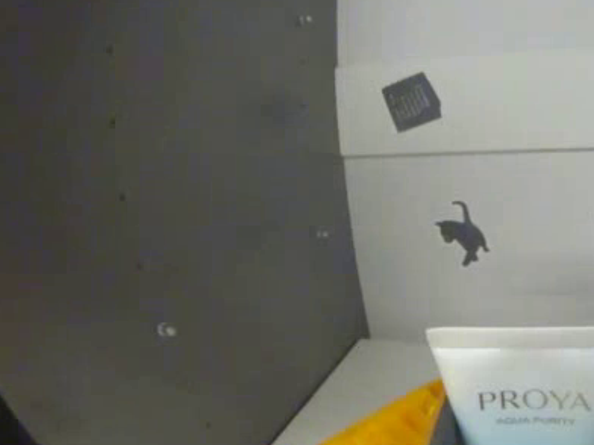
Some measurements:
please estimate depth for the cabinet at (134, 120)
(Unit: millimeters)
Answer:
approximately 205 millimeters
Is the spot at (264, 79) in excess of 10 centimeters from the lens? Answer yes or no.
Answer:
yes
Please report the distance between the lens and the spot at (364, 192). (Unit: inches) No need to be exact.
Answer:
approximately 15 inches
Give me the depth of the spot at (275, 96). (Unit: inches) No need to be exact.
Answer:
approximately 12 inches
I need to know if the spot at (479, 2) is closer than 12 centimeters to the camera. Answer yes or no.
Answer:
no
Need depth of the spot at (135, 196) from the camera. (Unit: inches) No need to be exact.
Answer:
approximately 8 inches
